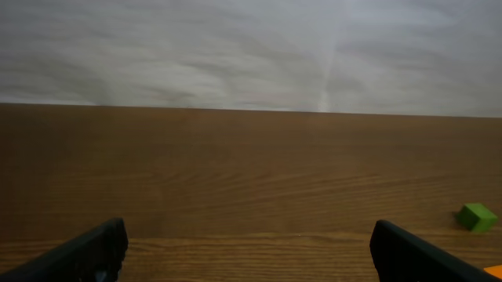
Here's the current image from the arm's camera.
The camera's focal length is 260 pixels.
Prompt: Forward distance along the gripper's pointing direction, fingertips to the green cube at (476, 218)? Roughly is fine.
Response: Approx. 202 mm.

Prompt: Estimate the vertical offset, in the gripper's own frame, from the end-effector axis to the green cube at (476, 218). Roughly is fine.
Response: 167 mm down.

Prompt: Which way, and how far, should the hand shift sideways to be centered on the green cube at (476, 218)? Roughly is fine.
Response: 294 mm to the right.

